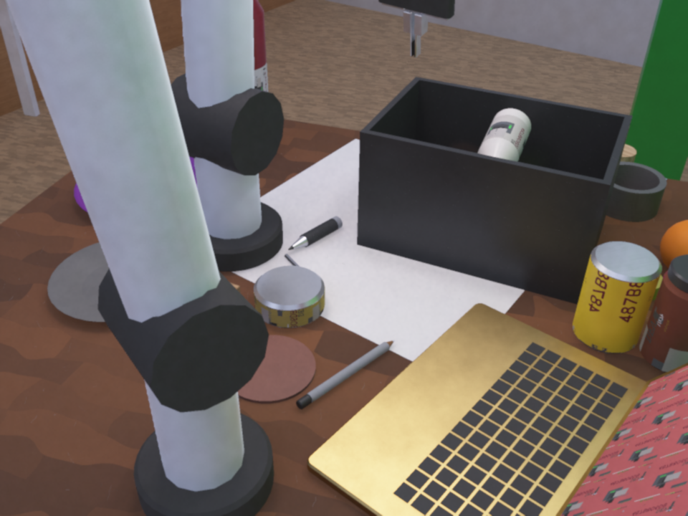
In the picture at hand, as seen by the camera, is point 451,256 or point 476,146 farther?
point 476,146

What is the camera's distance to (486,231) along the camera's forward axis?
0.88 metres

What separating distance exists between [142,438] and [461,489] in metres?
0.31

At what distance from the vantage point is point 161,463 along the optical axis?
2.099 feet

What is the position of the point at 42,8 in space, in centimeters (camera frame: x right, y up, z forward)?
(-15.2, 12.6, 36.0)

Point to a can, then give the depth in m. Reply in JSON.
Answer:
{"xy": [615, 297], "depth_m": 0.763}

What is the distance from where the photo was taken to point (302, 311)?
2.705 feet

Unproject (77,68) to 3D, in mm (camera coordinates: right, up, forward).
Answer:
(-142, 101, 380)

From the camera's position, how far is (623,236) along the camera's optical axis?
1.01 meters

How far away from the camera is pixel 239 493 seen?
2.018 ft

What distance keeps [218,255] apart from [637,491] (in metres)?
0.56

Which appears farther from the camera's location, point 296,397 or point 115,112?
point 296,397

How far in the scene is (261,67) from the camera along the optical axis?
1095 mm

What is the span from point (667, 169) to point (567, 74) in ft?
3.93

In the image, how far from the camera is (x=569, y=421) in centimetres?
71.2

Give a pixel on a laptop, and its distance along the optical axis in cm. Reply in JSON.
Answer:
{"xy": [513, 432], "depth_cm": 70.1}

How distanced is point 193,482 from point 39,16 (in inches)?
15.76

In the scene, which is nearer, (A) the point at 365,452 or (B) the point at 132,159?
(B) the point at 132,159

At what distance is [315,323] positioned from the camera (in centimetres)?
84.9
